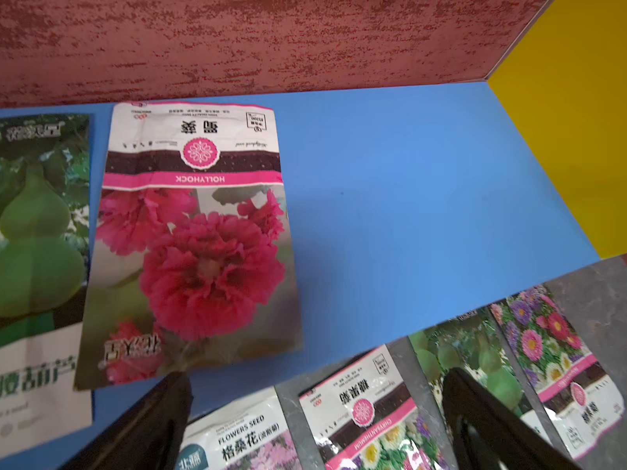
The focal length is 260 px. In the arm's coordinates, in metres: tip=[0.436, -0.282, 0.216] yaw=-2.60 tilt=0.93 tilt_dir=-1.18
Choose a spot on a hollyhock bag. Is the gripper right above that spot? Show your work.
Hollyhock bag: pixel (194, 244)
Spot straight below the gripper: (295, 377)
Offset right in the picture ≈ -0.064 m
Offset up in the picture ≈ 0.069 m
Picture right, in the arm's axes = (cos(yaw), sin(yaw)) = (cos(-2.60), sin(-2.60)) = (-0.857, -0.516)
Picture up, in the arm's axes = (-sin(yaw), cos(yaw)) = (0.516, -0.857)
Move = offset right · picture right + offset up · picture up = -0.064 · (-0.857, -0.516) + 0.069 · (0.516, -0.857) = (0.090, -0.026) m
Target = tip + move = (0.436, -0.282) + (0.090, -0.026) = (0.526, -0.308) m
Distance to move = √(0.090² + (-0.026)²) = 0.094 m
Lined up (within 0.02 m)? 0.094 ≥ 0.02, so no
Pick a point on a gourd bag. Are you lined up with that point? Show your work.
Gourd bag: pixel (15, 244)
Spot straight below the gripper: (295, 377)
Offset right in the picture ≈ -0.152 m
Offset up in the picture ≈ 0.060 m
Picture right, in the arm's axes = (cos(yaw), sin(yaw)) = (cos(-2.60), sin(-2.60)) = (-0.857, -0.516)
Picture up, in the arm's axes = (-sin(yaw), cos(yaw)) = (0.516, -0.857)
Move = offset right · picture right + offset up · picture up = -0.152 · (-0.857, -0.516) + 0.060 · (0.516, -0.857) = (0.161, 0.027) m
Target = tip + move = (0.436, -0.282) + (0.161, 0.027) = (0.597, -0.255) m
Distance to move = √(0.161² + 0.027²) = 0.163 m
Lined up (within 0.02 m)? 0.163 ≥ 0.02, so no
